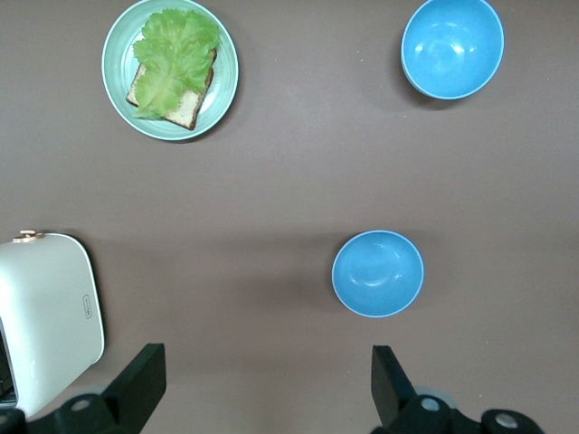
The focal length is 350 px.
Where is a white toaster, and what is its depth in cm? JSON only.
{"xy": [51, 321], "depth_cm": 46.9}
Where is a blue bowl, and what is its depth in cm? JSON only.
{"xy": [453, 40], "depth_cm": 49.4}
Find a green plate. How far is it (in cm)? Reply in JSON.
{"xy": [119, 62], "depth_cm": 51.5}
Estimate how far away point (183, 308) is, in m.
0.585
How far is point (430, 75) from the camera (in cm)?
50.4
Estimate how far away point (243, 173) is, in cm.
54.5
